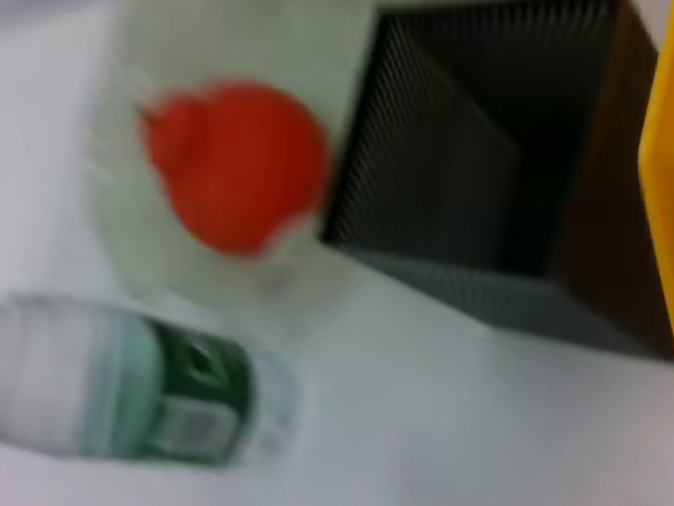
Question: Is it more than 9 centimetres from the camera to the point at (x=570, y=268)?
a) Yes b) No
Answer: a) Yes

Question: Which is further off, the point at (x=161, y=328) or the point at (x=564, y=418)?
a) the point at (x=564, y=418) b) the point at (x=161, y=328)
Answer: b) the point at (x=161, y=328)

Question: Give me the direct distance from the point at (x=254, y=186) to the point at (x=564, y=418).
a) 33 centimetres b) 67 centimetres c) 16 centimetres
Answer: c) 16 centimetres

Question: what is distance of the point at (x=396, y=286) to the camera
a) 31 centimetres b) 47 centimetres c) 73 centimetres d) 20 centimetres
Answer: a) 31 centimetres

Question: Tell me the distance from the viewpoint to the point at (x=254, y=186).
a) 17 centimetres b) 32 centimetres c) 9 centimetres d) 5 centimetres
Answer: b) 32 centimetres

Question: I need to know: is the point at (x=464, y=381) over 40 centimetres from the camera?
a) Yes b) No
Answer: b) No

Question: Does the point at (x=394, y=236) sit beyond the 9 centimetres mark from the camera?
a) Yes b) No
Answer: a) Yes

